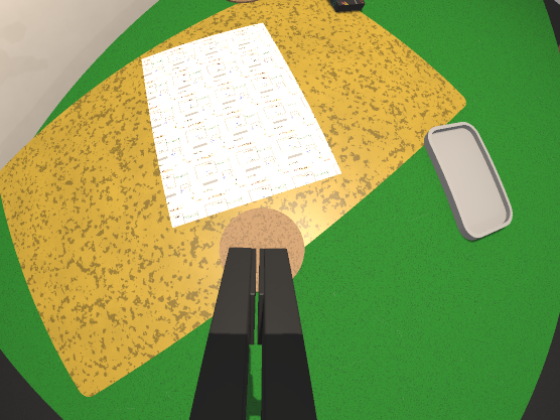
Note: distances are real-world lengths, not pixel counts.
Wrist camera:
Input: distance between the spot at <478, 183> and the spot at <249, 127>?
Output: Around 12.6 inches
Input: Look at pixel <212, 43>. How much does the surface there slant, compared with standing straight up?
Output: Around 90 deg
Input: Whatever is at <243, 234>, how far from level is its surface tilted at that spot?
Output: Around 0 deg
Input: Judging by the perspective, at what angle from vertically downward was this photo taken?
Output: Around 17 deg
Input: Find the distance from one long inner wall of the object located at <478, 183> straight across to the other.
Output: Around 3.5 inches
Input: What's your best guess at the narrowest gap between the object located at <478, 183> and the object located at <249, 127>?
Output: Around 5.1 inches
